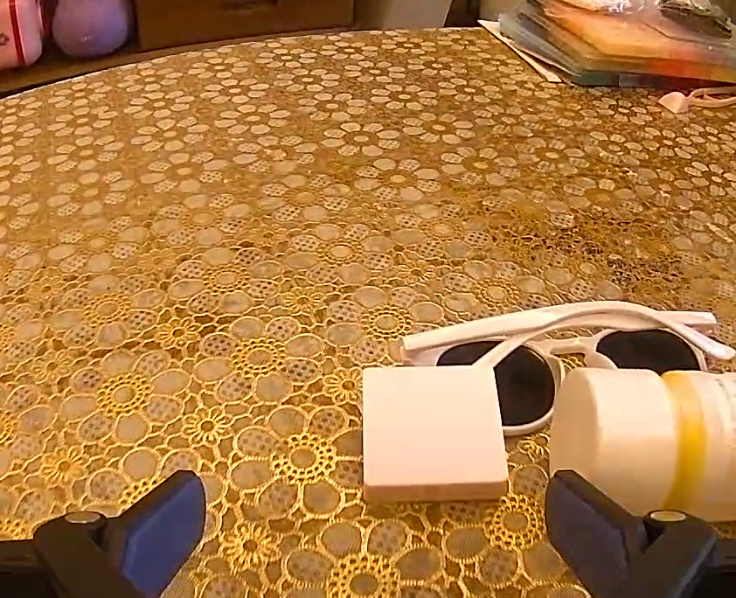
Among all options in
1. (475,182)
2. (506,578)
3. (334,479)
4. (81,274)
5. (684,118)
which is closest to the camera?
(506,578)

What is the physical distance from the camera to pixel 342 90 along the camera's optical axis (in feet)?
1.34

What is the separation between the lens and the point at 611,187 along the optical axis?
33.8cm

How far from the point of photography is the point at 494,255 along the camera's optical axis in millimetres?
282

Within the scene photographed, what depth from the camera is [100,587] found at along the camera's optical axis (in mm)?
75

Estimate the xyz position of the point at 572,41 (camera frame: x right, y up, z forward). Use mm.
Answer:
(151, 192, 444)

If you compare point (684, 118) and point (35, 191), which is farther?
point (684, 118)

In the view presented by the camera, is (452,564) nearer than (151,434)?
Yes

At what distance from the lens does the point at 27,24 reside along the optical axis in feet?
3.90

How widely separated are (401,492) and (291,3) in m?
1.40

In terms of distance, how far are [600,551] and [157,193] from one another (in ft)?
0.88

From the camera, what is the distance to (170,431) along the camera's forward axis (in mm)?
202

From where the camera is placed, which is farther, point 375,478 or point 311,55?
point 311,55

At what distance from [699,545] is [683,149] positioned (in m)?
0.36

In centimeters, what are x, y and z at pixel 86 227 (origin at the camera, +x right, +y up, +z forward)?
(-13.1, 3.4, 28.4)

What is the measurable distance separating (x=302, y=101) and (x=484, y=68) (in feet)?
0.49

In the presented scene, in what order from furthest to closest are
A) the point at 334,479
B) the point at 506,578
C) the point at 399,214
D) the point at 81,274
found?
the point at 399,214
the point at 81,274
the point at 334,479
the point at 506,578

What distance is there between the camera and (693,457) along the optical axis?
0.514ft

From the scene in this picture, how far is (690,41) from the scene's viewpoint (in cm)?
42.7

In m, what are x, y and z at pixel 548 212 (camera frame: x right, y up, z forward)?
(0.089, 0.043, 0.313)

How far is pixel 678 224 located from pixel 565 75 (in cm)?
18.9

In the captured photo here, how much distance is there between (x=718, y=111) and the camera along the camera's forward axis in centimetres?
45.2

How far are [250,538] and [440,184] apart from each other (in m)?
0.21
